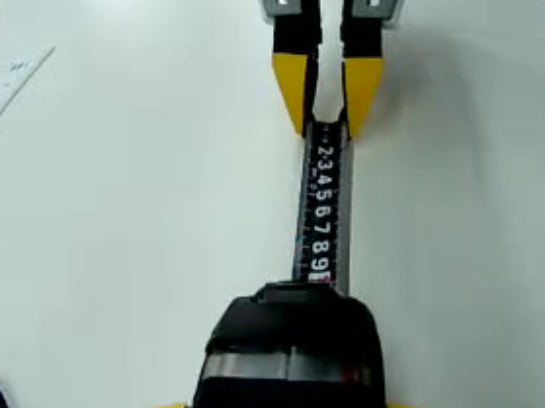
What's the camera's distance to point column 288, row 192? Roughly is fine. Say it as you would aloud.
Two hundred sixteen millimetres
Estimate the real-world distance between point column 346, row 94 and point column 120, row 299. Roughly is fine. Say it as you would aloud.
One hundred fifty-eight millimetres
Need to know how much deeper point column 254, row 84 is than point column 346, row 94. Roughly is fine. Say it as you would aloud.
Sixty-six millimetres
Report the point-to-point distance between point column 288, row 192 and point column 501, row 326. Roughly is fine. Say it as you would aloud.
One hundred twenty-six millimetres
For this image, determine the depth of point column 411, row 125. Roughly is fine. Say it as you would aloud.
Two hundred forty-one millimetres
